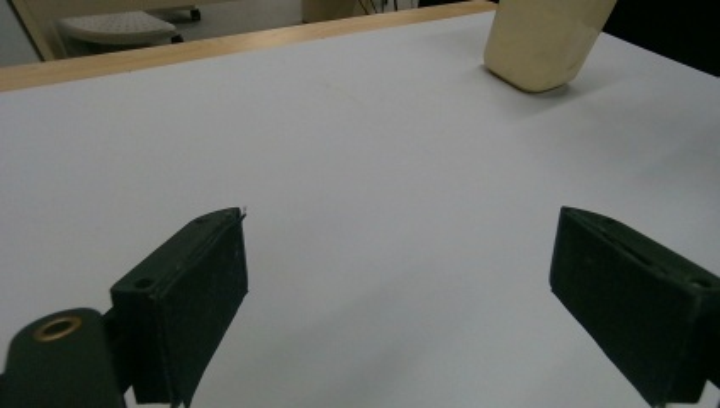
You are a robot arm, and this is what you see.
From where the camera stands, is the point at [225, 356] or the point at [41, 102] closer?
[A] the point at [225, 356] [B] the point at [41, 102]
A
quick q: the point at [564, 322] farther from cam than the point at [192, 179]?
[A] No [B] Yes
A
Give the depth of the point at [393, 351] relative to the camera.
[A] 30.5 centimeters [B] 10.0 centimeters [C] 17.5 centimeters
C
Determine the additional camera distance of the point at [78, 272] over the point at [630, 267].
[A] 7.7 centimeters [B] 11.8 centimeters [C] 5.1 centimeters
B
So how far is the point at [41, 102] from the point at [225, 356]?
[A] 88.2 centimeters [B] 40.4 centimeters [C] 27.4 centimeters [D] 59.7 centimeters
C
